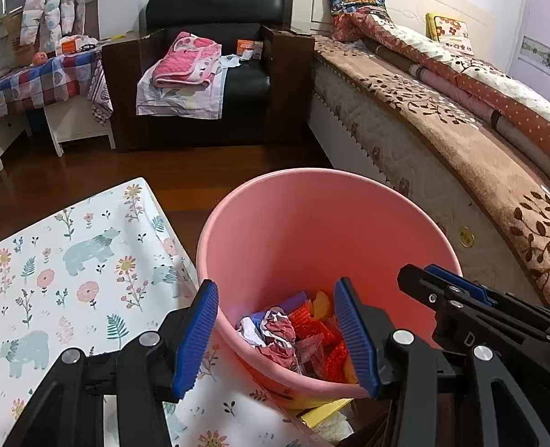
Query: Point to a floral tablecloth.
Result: x=52, y=270
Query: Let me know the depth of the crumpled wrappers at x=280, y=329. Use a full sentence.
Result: From the lens, the crumpled wrappers at x=280, y=329 is about 32.6cm away.
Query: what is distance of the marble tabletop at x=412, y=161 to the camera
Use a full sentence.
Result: No marble tabletop in view, so I can't say.
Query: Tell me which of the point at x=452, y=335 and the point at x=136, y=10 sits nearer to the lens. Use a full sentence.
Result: From the camera's viewpoint, the closer of the point at x=452, y=335 and the point at x=136, y=10 is the point at x=452, y=335.
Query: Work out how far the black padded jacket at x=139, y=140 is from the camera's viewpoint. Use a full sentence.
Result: No black padded jacket in view, so I can't say.
